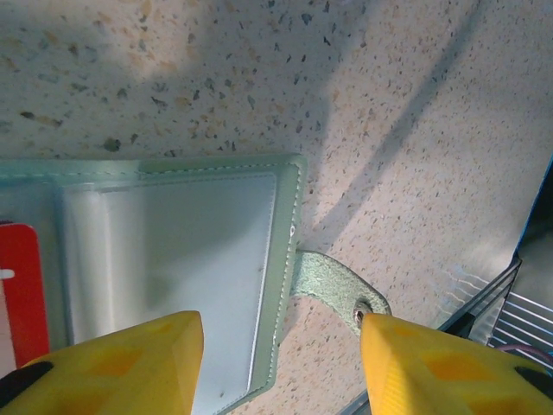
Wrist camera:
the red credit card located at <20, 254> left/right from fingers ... left by 50 mm
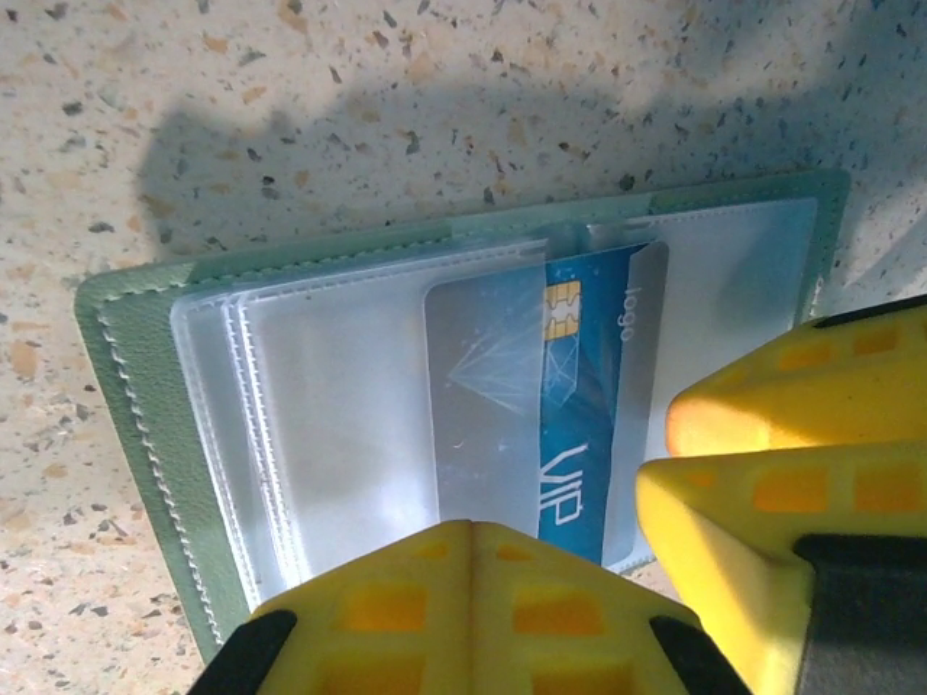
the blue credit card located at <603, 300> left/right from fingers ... right by 26 mm
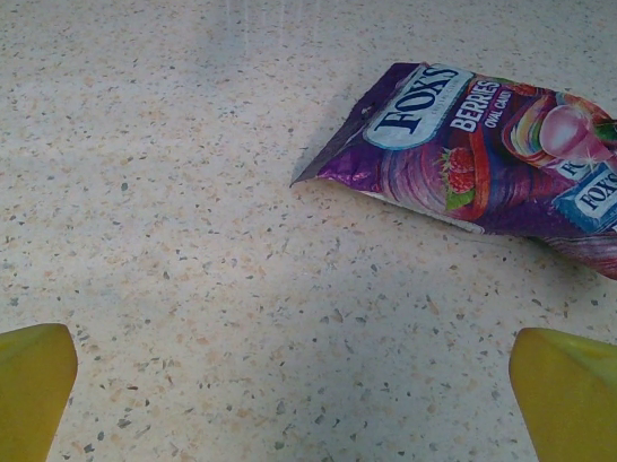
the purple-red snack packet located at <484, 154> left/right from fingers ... right by 82 mm
